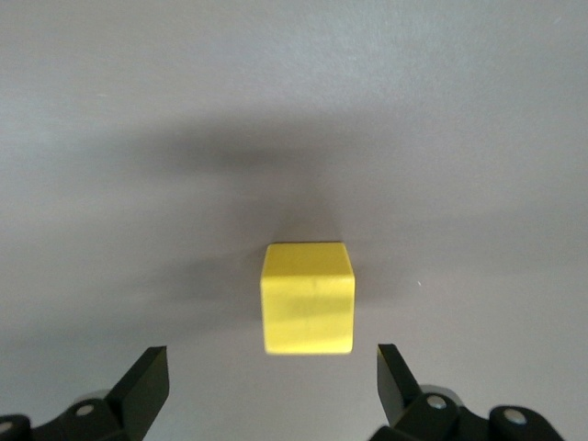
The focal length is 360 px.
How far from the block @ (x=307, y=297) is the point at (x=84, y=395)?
Just about 22.0 cm.
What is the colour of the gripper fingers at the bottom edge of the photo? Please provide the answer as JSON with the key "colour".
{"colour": "black"}
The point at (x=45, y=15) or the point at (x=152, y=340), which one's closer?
That's the point at (x=45, y=15).
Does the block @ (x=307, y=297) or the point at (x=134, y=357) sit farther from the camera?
I'd go with the point at (x=134, y=357).
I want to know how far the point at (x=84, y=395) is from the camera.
The camera is 28.1 cm from the point at (x=84, y=395).
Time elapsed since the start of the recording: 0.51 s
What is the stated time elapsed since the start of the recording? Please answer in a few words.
0.51 s
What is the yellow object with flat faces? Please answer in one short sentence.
It is a block.
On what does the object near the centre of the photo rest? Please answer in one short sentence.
It rests on a plain grey surface.
